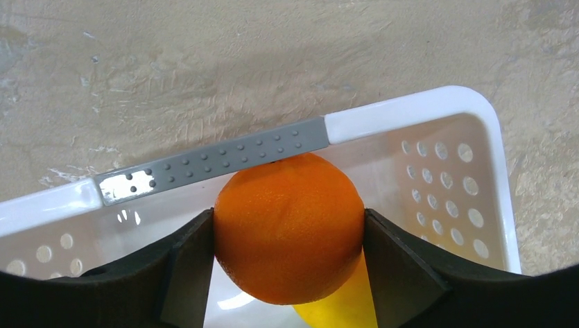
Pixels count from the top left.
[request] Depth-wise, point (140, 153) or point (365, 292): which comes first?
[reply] Point (365, 292).
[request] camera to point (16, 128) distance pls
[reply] 16.9 cm.
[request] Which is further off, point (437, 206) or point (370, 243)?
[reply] Point (437, 206).
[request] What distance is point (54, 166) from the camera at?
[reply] 17.4 cm.
